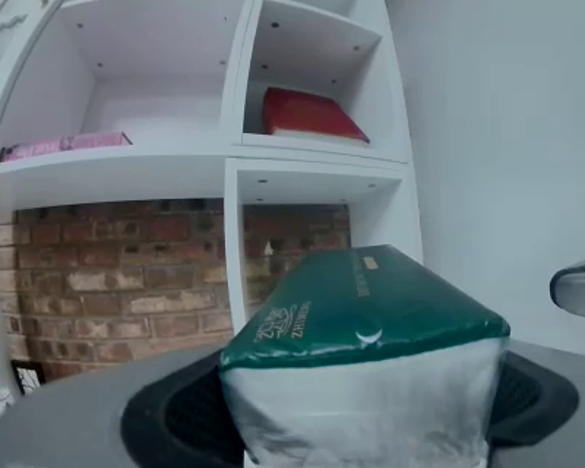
Operator: What depth would a depth sensor at the camera report for the spot at pixel (185, 303), in m? Return JSON.
Robot: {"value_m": 0.544}
Operator: Is the spot at pixel (265, 243) out past 0.37 meters from the camera? Return JSON.
Robot: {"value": true}
Operator: So how far away from us is the spot at pixel (521, 111) in this picture, in m? Return JSON.
Robot: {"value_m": 0.310}
Operator: Report the depth value at the spot at pixel (439, 119). [m] Return JSON.
Robot: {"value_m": 0.581}
Operator: distance the spot at pixel (265, 243) and the spot at pixel (439, 119)
[m] Return JSON.
Robot: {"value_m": 0.691}
Operator: depth from camera for the spot at pixel (454, 242)
[m] Return JSON.
Robot: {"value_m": 0.567}
Operator: Under 0.3 meters from the camera, the spot at pixel (499, 297)? Return JSON.
Robot: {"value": false}
Operator: Please report the distance between the lens and the spot at pixel (231, 138). [m] Return JSON.
Robot: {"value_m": 0.278}
